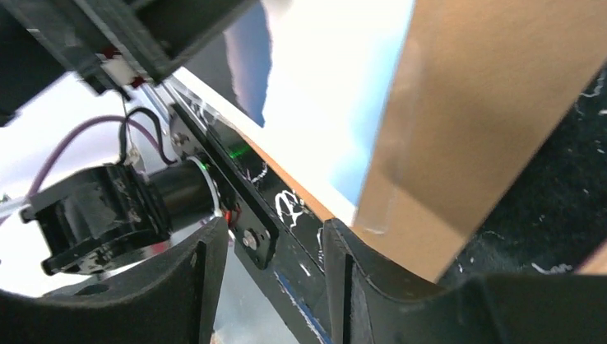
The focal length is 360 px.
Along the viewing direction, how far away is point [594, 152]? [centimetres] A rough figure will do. 11 cm.
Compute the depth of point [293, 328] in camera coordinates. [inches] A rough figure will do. 13 in.
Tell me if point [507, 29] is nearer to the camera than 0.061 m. No.
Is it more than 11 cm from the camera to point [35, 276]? Yes.
